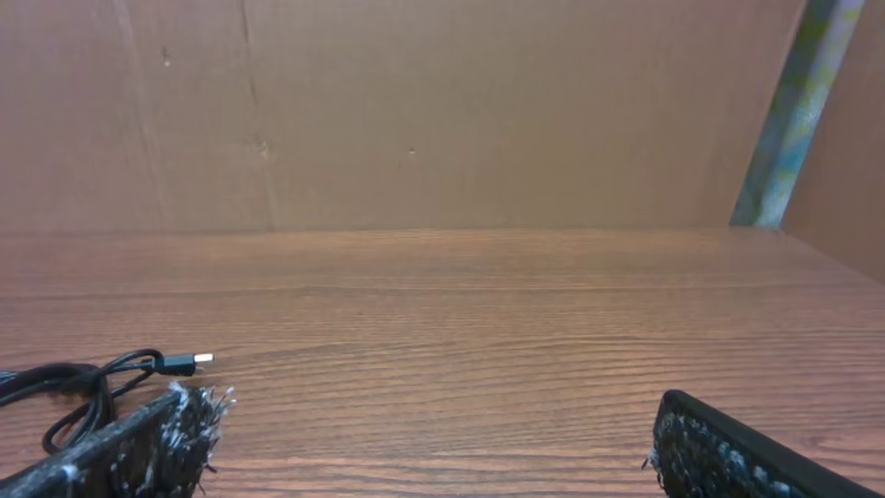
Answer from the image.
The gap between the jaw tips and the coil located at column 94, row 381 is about 35.7 centimetres.
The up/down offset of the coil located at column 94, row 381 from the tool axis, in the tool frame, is 15.9 centimetres down.
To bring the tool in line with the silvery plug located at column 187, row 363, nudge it left.
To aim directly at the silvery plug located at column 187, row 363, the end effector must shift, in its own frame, down.
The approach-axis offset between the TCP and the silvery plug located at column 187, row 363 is 20.5 centimetres.
